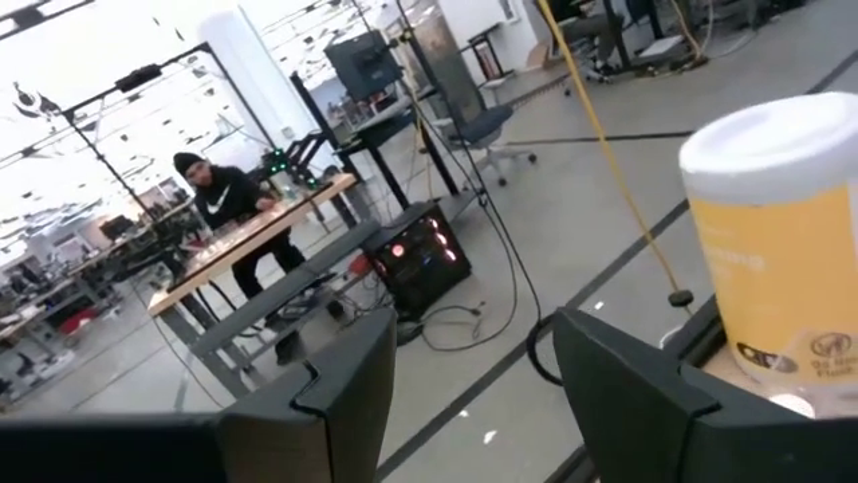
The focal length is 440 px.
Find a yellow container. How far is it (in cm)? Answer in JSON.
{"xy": [770, 160], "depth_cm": 26.7}
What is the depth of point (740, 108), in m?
2.617
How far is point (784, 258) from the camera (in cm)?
28.9
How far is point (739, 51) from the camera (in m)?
3.426
